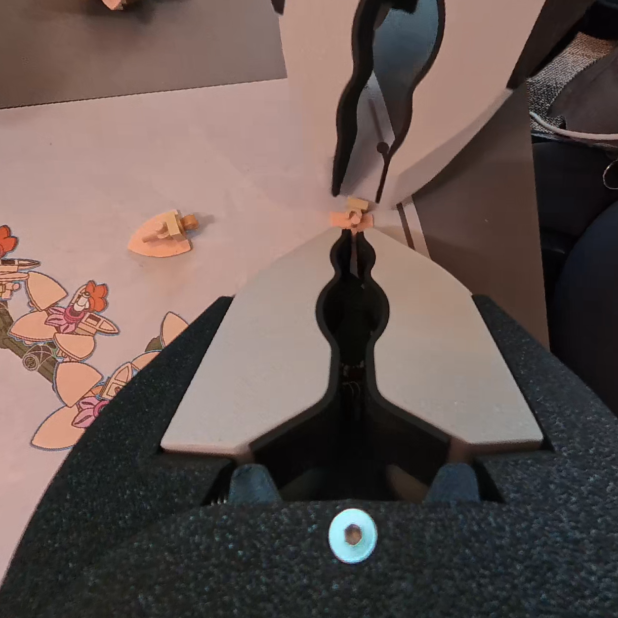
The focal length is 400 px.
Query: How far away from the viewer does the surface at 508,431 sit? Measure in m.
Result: 0.065 meters
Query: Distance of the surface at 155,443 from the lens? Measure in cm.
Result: 7.1 centimeters
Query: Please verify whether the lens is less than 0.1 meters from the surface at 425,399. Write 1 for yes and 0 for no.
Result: 1
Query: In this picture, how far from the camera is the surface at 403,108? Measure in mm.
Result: 156 millimeters
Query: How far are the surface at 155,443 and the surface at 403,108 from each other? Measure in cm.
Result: 15.1 centimeters
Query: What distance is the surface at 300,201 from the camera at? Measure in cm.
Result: 14.9 centimeters
